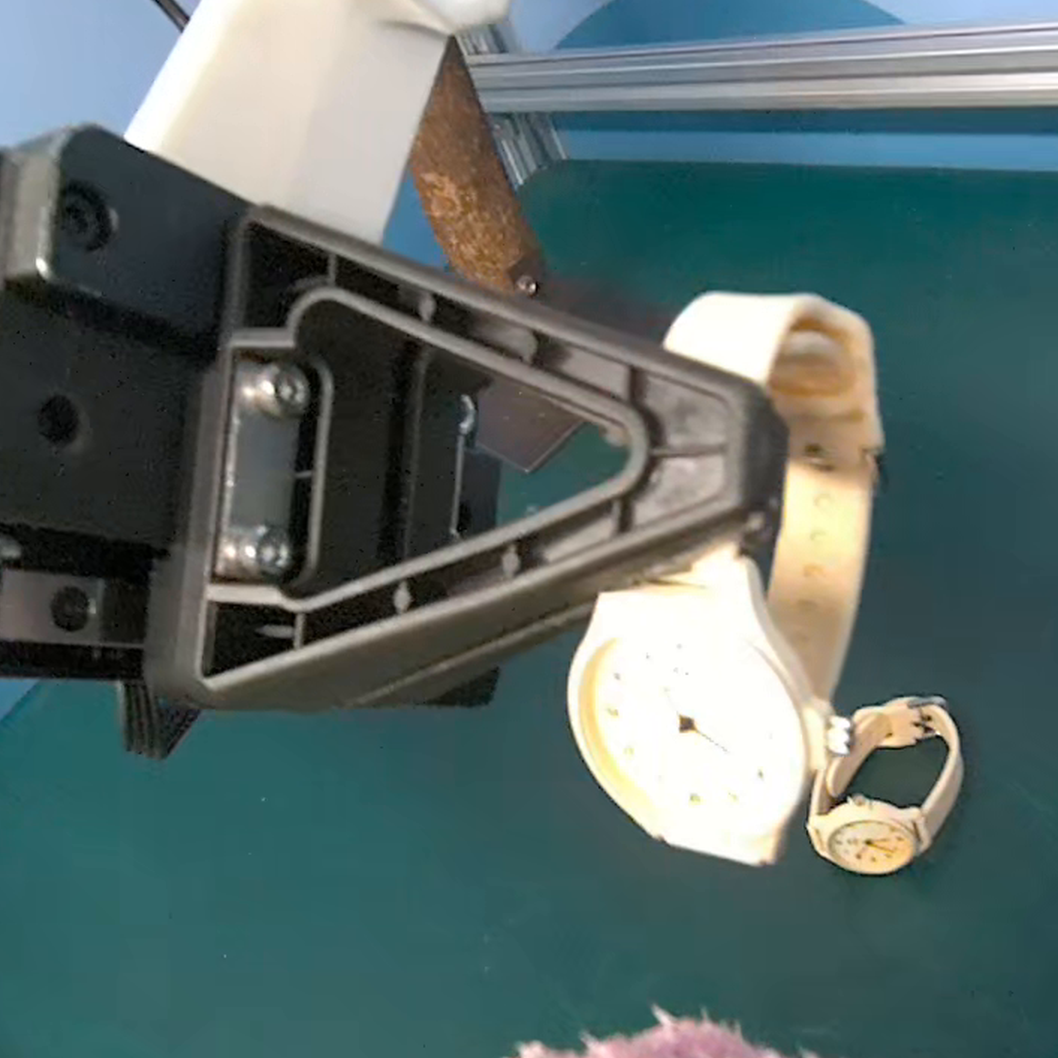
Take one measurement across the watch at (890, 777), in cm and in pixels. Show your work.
Real size: about 7.2 cm
Edge pixels: (858, 873), (917, 697)
Size in pixels = sqrt((917 - 858)^2 + (873 - 697)^2) = 186 px
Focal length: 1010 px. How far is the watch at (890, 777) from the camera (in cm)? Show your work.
Distance = focal length * real size / size in pixels = 1010 * 7.2 / 186 = 39.1 cm
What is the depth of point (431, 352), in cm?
14.7
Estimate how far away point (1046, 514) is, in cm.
45.0
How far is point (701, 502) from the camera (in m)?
0.122
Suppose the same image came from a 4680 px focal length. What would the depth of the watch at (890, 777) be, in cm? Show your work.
Distance = focal length * real size / size in pixels = 4680 * 7.2 / 186 = 181.2 cm
